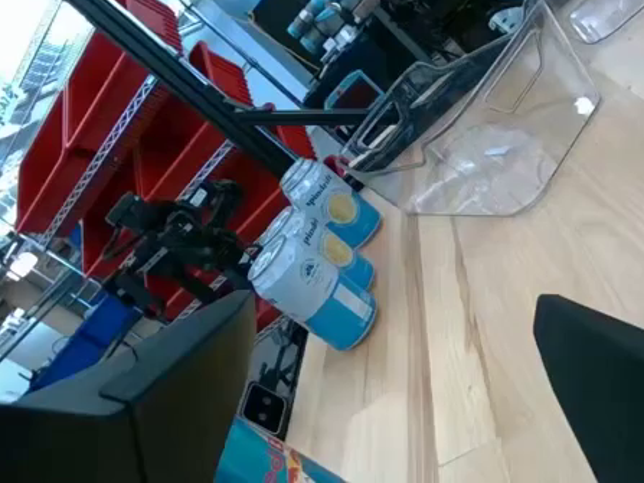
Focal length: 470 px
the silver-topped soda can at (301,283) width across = 6.3 centimetres
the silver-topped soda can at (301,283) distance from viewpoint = 42.8 centimetres
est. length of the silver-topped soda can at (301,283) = 12.8 centimetres
